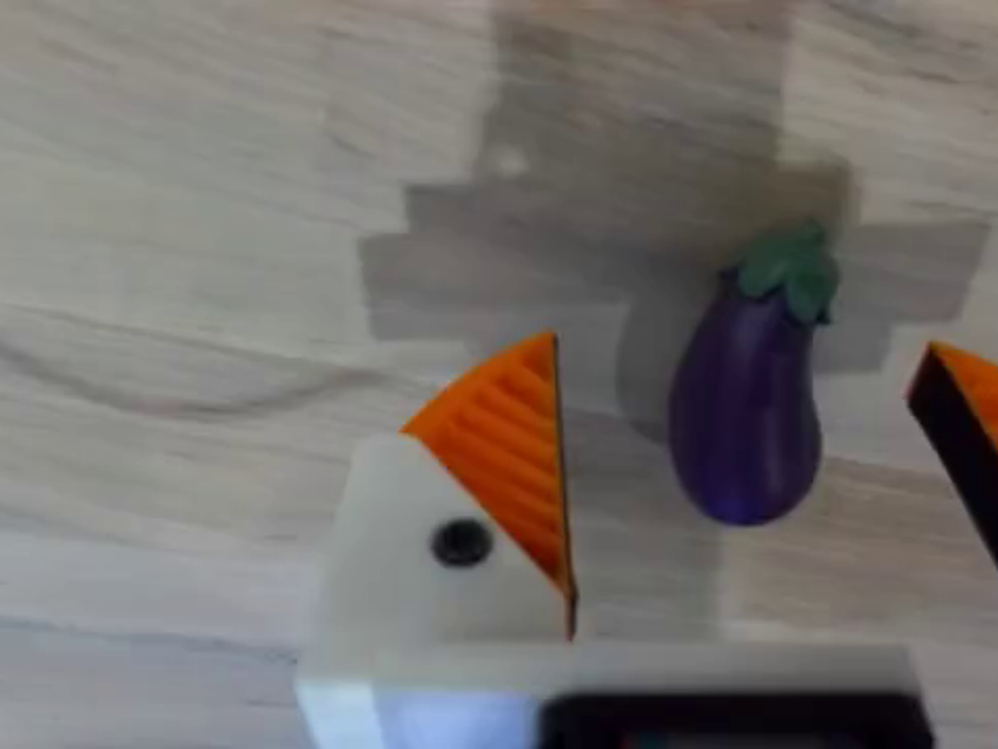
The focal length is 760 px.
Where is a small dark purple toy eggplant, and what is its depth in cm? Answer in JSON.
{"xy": [749, 402], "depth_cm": 19.7}
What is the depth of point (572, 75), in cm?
19.0
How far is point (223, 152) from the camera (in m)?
0.195
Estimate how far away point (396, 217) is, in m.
0.206
